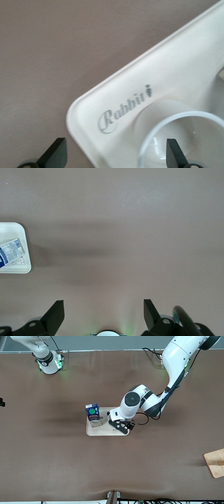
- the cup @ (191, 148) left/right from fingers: right 96 mm
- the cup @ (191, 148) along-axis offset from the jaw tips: 82 mm
